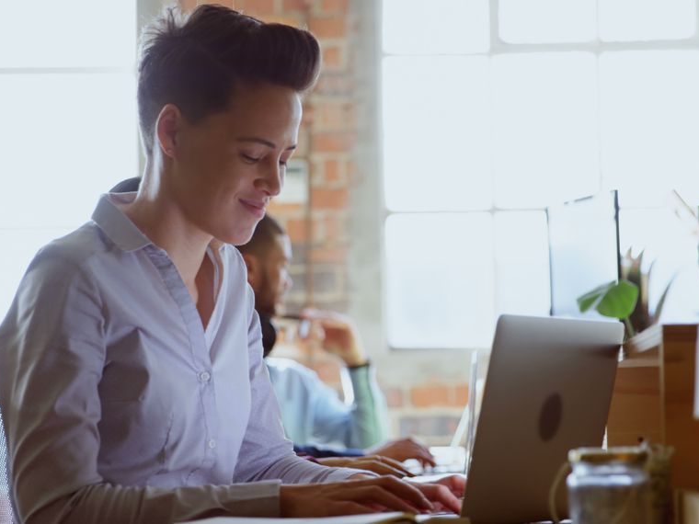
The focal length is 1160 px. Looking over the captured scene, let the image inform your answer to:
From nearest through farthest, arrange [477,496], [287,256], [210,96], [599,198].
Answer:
[477,496] < [210,96] < [599,198] < [287,256]

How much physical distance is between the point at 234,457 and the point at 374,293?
228 cm

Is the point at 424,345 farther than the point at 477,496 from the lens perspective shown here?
Yes

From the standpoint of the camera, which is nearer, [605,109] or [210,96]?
[210,96]

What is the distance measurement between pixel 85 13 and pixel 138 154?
55 cm

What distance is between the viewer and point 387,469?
1.65m

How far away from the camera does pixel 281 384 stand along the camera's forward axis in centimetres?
364

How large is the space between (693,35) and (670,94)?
22 centimetres

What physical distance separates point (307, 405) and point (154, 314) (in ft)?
7.42

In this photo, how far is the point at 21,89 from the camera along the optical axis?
400cm

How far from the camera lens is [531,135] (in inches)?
156

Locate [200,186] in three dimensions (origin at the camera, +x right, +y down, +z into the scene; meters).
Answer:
(-0.20, -0.10, 1.55)

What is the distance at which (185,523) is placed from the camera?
116cm

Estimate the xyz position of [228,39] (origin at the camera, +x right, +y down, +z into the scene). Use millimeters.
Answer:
(-164, -302, 1568)

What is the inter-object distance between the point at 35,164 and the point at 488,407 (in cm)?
308

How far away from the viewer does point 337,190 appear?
3.89 meters

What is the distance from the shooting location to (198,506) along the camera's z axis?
1.28 meters

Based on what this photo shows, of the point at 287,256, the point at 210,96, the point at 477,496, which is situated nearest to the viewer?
the point at 477,496

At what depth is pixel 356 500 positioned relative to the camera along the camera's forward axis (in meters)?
1.25

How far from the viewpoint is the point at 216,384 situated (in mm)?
1564

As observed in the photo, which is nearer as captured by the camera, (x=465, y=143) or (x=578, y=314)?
(x=578, y=314)

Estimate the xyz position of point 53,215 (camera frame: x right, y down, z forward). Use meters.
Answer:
(-1.01, -0.16, 3.96)

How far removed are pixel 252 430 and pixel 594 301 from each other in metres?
0.54
